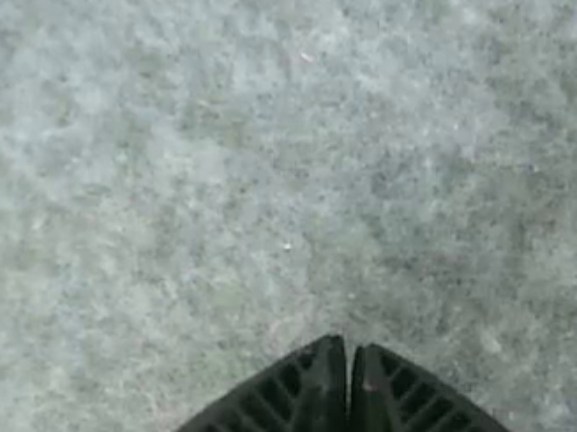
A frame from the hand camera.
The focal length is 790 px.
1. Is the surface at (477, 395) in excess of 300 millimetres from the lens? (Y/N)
N.
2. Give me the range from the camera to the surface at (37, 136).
140 millimetres.
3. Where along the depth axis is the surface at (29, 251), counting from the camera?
141 millimetres.
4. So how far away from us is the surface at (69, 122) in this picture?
140 millimetres.
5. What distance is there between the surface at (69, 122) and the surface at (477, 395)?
84 millimetres.
